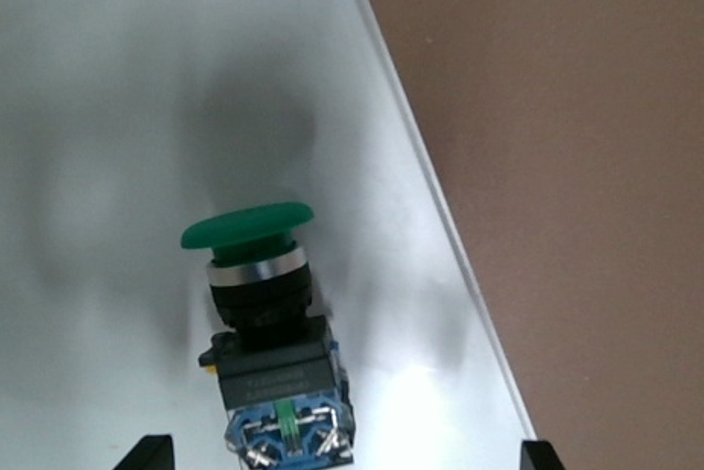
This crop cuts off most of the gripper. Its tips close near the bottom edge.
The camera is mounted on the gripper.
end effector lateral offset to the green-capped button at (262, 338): Left: 3.4 cm
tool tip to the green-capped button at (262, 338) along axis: 4.7 cm
